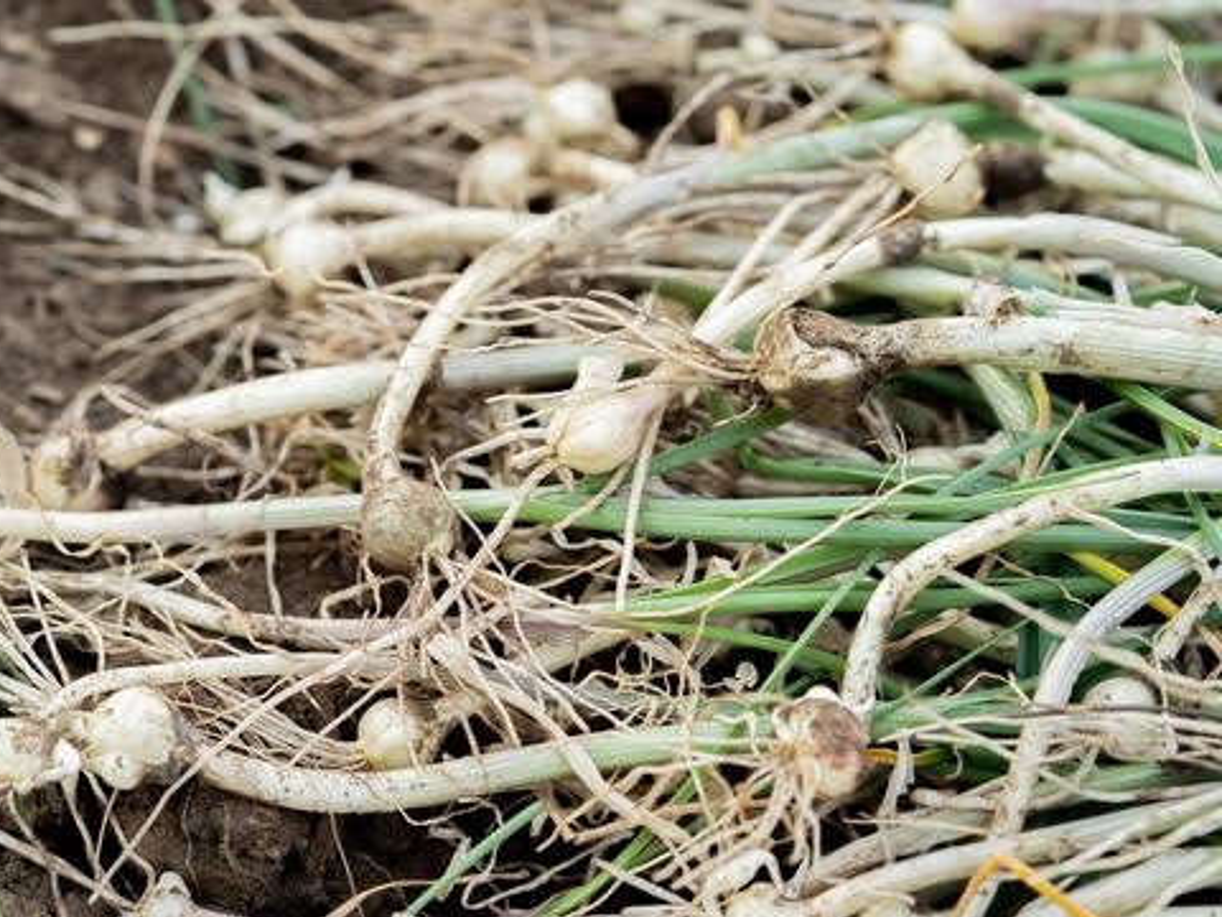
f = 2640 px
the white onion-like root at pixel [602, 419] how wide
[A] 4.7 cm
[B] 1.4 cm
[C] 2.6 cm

B

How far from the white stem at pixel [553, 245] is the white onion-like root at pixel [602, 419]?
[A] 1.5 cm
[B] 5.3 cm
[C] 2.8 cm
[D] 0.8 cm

B

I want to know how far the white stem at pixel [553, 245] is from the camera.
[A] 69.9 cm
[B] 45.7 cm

B

